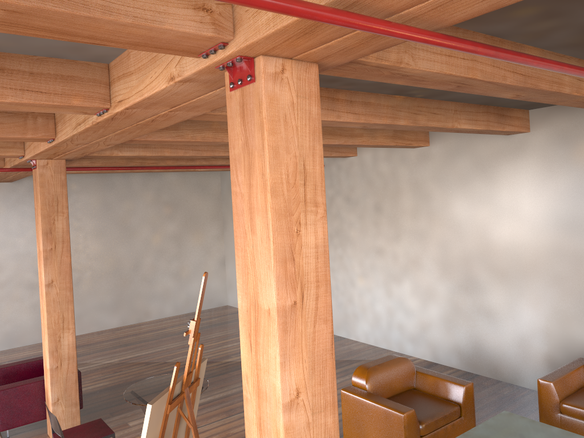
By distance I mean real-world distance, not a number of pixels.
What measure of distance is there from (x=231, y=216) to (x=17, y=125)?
7.83 meters

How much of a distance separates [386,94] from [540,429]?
3033mm

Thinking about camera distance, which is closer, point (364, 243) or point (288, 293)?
point (288, 293)

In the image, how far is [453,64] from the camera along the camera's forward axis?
8.86 ft

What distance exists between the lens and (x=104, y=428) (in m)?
4.14

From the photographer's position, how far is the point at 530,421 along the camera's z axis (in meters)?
4.15

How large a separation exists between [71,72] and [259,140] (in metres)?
1.56

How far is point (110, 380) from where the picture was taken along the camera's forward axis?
7335mm

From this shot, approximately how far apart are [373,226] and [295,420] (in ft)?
20.7

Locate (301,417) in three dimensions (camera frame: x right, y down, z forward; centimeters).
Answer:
(4, 88, 201)

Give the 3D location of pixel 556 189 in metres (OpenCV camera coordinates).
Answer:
(3.05, -0.08, 5.83)

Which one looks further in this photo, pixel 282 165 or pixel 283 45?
pixel 282 165

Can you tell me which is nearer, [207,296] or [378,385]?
[378,385]

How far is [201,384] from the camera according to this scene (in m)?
3.10

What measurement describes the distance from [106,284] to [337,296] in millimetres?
4861

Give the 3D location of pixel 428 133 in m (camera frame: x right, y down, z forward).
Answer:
(1.95, -0.89, 7.20)

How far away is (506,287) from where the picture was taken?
6.37 m

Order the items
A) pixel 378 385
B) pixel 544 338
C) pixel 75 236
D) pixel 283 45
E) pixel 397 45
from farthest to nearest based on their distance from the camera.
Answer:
pixel 75 236 > pixel 544 338 > pixel 378 385 > pixel 397 45 > pixel 283 45

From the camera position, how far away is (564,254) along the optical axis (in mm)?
5787

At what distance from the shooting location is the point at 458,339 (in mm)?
6971

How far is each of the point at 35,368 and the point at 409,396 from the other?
15.4 ft

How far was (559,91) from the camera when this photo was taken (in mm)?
3416

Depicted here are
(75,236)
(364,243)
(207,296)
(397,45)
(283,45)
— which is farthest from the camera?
(207,296)
